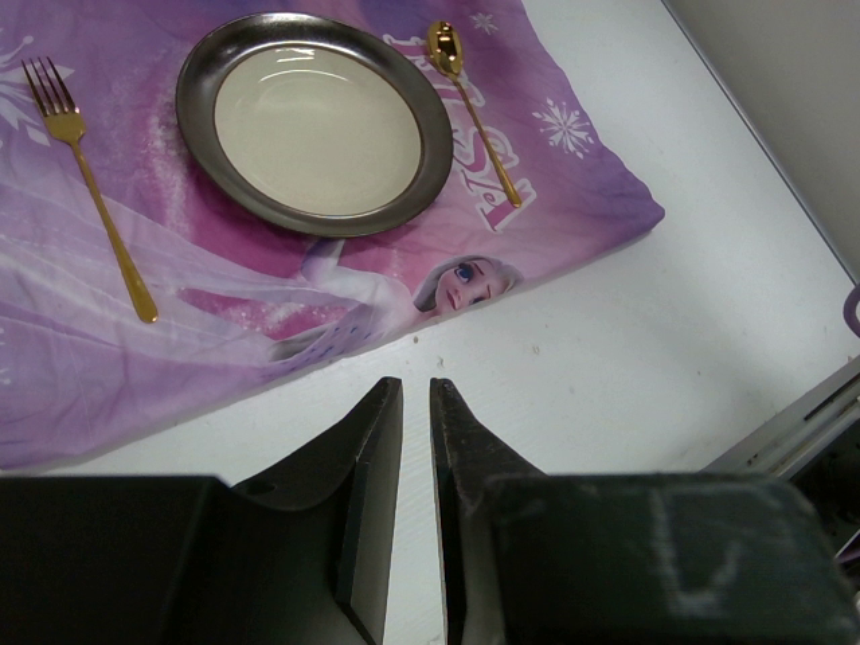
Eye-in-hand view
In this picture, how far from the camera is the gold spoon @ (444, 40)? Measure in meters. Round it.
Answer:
0.52 meters.
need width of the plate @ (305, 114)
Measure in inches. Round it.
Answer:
9 inches.
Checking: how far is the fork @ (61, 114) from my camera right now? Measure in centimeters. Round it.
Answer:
37 centimeters.
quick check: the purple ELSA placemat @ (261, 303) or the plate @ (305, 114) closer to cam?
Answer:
The purple ELSA placemat.
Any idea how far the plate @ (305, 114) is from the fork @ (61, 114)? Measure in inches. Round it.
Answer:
7 inches.
